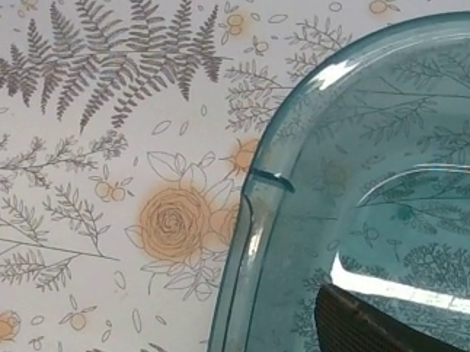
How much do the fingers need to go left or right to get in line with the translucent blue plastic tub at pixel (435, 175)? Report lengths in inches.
Right by 5.5 inches
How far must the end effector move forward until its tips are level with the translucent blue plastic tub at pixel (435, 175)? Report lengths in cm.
12.0 centimeters
